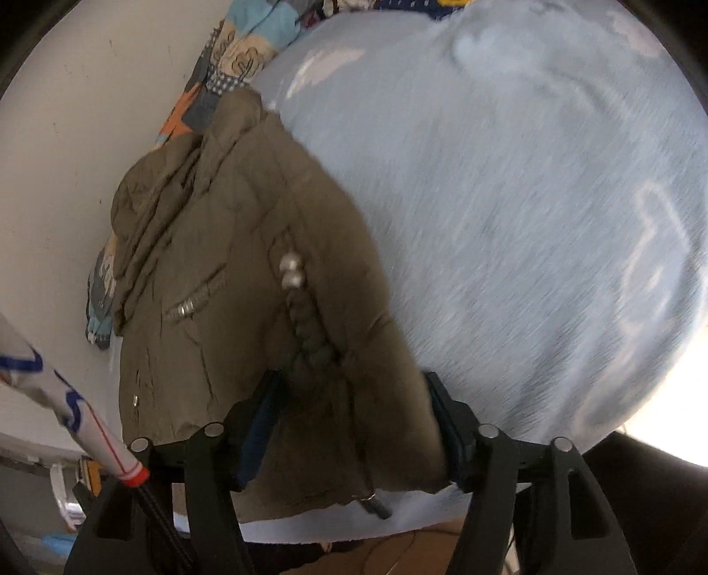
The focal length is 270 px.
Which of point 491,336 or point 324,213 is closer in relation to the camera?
point 491,336

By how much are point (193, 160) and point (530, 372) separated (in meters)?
0.428

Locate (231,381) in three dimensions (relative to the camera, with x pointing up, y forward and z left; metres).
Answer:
(-0.045, 0.147, 0.070)

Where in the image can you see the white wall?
(67, 155)

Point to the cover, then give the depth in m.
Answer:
(532, 222), 0.095 m

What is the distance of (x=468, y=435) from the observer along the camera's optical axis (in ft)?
0.230

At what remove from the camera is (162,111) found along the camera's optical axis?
726 mm

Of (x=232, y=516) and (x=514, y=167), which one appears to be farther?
(x=514, y=167)

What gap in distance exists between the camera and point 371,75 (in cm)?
18.9

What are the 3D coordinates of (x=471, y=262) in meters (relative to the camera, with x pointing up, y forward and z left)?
(0.018, 0.109, -0.053)

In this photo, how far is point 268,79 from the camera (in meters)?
0.431

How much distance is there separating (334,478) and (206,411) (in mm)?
107

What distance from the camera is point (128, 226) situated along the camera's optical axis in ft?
1.152

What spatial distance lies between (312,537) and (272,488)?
6.7 cm

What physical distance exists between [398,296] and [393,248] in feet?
0.081

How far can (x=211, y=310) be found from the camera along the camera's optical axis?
0.167 metres

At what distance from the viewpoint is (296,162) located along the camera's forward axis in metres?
0.143

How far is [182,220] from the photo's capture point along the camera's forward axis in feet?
0.948

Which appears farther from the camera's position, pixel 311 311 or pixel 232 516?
pixel 311 311
